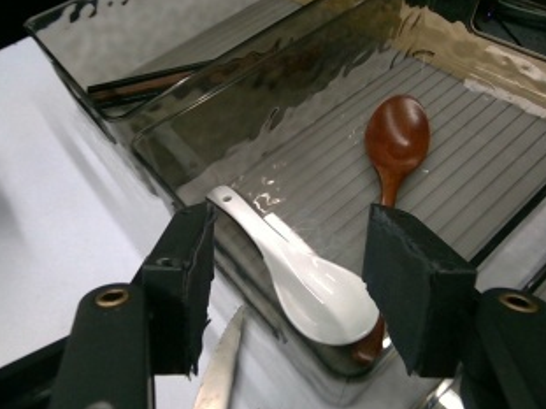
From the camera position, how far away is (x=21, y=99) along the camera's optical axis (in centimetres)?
35.0

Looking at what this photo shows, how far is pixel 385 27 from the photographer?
288 millimetres

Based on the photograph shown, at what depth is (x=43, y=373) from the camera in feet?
0.206

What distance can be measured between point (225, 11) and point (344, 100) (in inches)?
6.98

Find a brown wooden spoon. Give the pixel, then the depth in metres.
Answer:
(397,137), 0.253 metres

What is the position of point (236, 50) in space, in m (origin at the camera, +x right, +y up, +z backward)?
(-0.022, 0.093, -0.228)

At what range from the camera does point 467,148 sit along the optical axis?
264 millimetres

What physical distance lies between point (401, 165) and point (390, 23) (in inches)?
4.66

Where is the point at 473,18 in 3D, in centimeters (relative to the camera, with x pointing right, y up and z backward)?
(14.5, 13.5, -28.3)

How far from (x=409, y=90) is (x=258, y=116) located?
127mm

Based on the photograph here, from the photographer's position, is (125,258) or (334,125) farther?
(334,125)

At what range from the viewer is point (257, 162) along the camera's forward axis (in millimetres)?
275

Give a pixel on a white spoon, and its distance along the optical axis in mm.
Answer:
(302, 279), 206 mm

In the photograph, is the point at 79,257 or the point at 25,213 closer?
the point at 79,257

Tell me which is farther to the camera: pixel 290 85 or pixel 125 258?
pixel 290 85

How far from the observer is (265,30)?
23.5 cm

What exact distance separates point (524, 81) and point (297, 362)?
0.826 ft

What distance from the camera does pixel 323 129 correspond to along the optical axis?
288 mm

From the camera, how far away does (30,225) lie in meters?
0.263
